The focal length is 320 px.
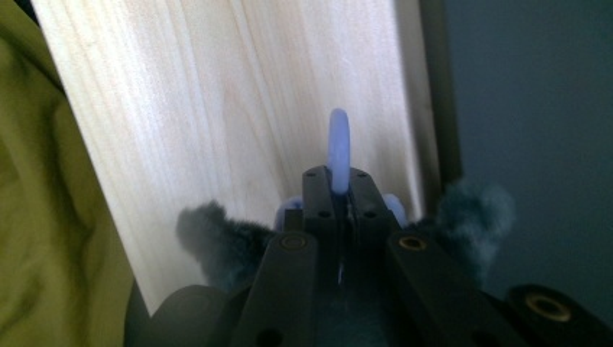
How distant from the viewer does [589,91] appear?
4.54 inches

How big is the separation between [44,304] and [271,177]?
7.96 inches

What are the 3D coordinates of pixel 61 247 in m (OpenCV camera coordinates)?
(-0.154, 0.047, 0.196)

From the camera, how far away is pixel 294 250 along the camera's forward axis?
69 mm

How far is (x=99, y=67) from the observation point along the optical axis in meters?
0.13

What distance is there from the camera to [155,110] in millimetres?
134

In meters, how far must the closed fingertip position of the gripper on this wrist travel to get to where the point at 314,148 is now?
0.03

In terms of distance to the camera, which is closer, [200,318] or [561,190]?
[200,318]

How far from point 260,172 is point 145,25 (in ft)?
0.25

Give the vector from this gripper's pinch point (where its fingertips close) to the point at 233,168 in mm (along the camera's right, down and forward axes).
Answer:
(-40, -9, 25)

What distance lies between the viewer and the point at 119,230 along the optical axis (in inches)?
5.90

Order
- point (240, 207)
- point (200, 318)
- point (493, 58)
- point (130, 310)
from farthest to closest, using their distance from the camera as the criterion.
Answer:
1. point (130, 310)
2. point (240, 207)
3. point (493, 58)
4. point (200, 318)

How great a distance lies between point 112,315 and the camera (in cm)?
23.2

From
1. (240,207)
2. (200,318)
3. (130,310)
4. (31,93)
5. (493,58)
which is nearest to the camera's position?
(200,318)

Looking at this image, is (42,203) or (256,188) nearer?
(256,188)

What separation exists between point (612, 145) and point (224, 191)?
0.15 meters

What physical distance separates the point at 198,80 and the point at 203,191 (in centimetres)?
4.8

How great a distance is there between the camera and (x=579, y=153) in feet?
0.40

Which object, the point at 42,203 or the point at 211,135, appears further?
the point at 42,203

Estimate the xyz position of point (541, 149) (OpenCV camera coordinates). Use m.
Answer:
(0.092, -0.009, 0.122)

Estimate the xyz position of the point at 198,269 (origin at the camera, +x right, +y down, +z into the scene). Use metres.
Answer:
(-0.051, 0.046, 0.149)

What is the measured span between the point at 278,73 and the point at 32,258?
201 millimetres

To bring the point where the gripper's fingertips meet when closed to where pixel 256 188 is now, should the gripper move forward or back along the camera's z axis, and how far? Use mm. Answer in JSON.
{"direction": "forward", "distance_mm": 26}

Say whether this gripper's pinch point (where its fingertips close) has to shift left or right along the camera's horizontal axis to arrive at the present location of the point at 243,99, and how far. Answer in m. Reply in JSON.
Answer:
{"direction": "left", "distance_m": 0.035}

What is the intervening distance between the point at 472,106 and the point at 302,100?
6.6cm

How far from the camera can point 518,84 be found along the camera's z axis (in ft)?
0.39

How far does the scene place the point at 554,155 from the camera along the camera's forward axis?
0.12 metres
